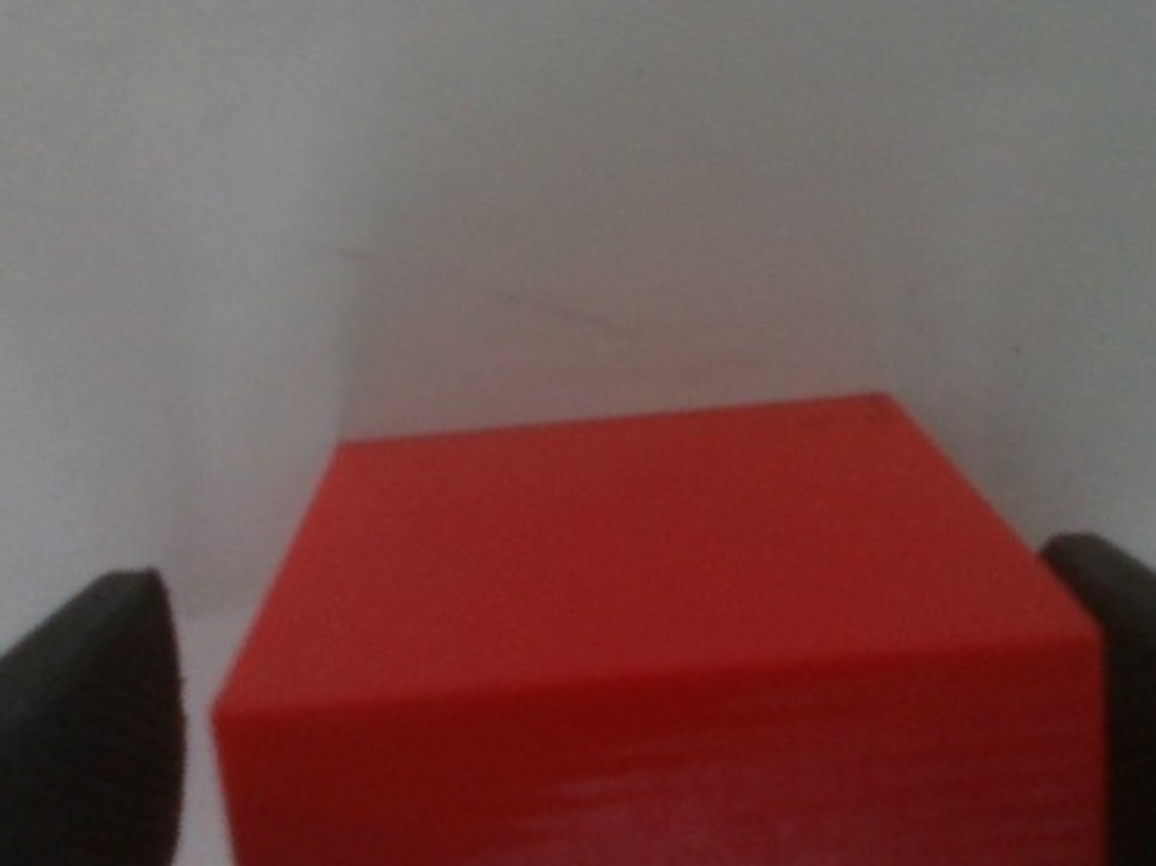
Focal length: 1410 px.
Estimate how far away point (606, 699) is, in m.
0.084
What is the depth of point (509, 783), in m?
0.084
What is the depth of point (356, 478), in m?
0.119
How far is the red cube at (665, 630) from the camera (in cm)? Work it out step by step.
Physical span: about 5.4 cm
Edge pixels: (250, 630), (1095, 630)
Span in the image = 1095 - 250 = 845 px
Distance = focal length * physical span / span in the image = 1410 * 5.4 / 845 = 9.0 cm
